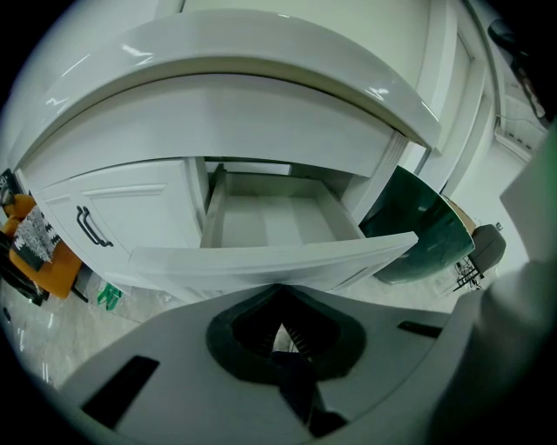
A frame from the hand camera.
### Please estimate how far pixel [248, 130] lies from the white drawer at [271, 257]. In millimeters, please. Return JSON.
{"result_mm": 131}

### Does the white drawer at [271, 257] sit beyond the 130 millimetres mark from the camera? Return JSON.
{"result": false}

### Where along the depth axis is pixel [348, 195], counting from the camera (millimeters)? Return JSON.
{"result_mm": 260}

### is pixel [283, 254] more distant from the lens than pixel [353, 172]
Return JSON.
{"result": false}

### What's the camera's distance to pixel [248, 130] (millimeters)? Return JSON.
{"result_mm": 123}

### So how far away from us is pixel [383, 122] in this picture (millimeters)? Return JSON.
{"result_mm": 128}

### Depth reading at pixel [199, 119] (millimeters)? Return JSON.
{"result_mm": 102}

